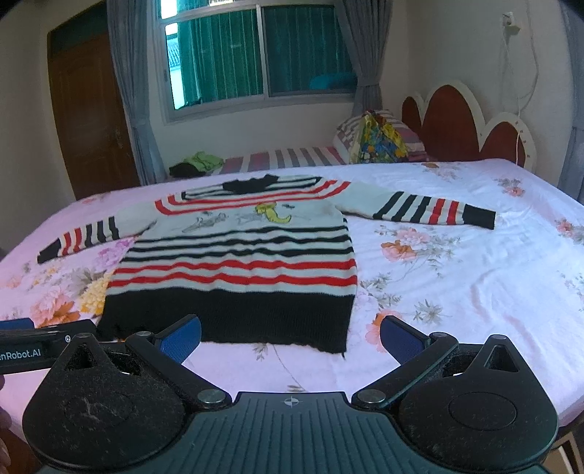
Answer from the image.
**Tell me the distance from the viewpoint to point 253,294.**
Around 36.7 cm

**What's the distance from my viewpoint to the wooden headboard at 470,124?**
Around 105.8 cm

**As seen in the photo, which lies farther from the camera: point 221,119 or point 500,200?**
Point 221,119

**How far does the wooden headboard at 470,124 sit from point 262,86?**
Around 171.8 cm

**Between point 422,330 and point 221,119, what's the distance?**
Around 228.9 cm

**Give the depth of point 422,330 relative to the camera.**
Around 28.6 cm

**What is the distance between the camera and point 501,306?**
Around 28.8 cm

